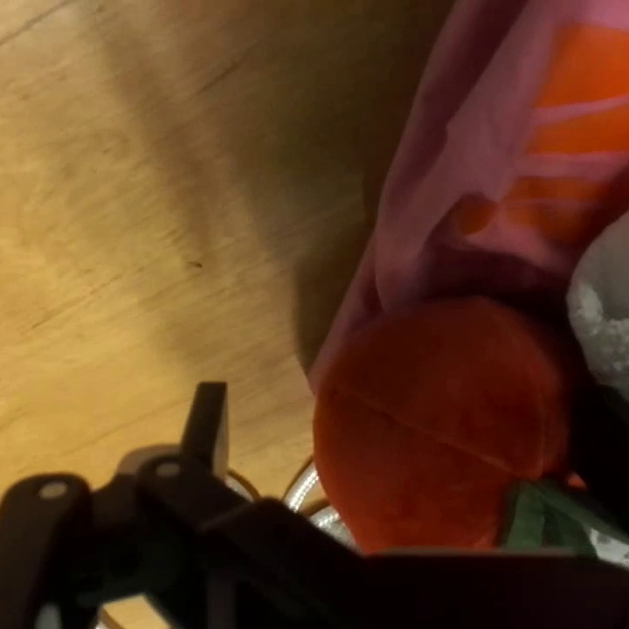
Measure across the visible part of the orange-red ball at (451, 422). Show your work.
True span ≈ 6.2 cm
Edges: (314, 425), (570, 421)
Apparent span = √((570 - 314)² + (425 - 421)²) = 256 px
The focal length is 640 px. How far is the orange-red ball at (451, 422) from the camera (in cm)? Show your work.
Distance from the camera = focal length × true span / apparent span = 640 × 6.2 / 256 = 15.5 cm
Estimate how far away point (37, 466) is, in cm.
23.4
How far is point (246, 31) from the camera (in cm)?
16.9
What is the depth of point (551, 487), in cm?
14.6
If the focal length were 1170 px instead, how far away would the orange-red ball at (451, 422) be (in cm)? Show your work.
Distance from the camera = focal length × true span / apparent span = 1170 × 6.2 / 256 = 28.3 cm
